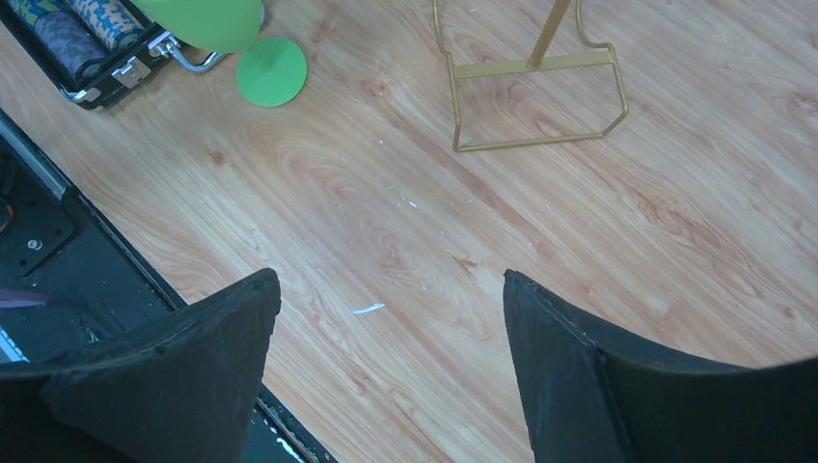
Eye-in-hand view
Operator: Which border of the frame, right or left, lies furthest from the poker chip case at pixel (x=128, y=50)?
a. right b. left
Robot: a
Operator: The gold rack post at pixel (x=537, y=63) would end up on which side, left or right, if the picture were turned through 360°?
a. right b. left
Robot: a
